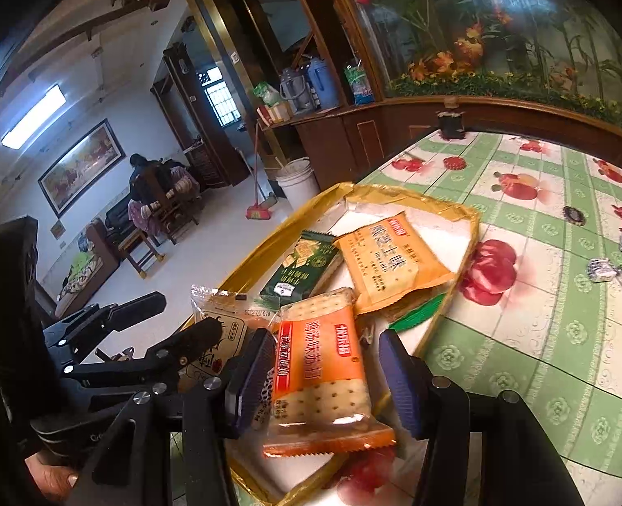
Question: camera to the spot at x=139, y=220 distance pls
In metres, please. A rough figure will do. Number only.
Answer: 2.6

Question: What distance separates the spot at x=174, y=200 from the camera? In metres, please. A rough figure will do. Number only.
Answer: 2.8

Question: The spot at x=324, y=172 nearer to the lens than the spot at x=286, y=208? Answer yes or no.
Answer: Yes

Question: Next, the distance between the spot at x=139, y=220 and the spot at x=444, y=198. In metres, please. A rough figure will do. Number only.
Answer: 3.3

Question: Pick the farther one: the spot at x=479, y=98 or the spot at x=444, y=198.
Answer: spot at x=479, y=98

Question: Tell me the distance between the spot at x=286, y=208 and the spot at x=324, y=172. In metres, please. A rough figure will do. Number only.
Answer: 0.6

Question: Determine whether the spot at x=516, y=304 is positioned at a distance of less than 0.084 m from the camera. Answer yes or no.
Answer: No

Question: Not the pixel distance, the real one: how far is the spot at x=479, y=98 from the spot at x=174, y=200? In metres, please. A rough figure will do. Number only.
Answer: 3.1

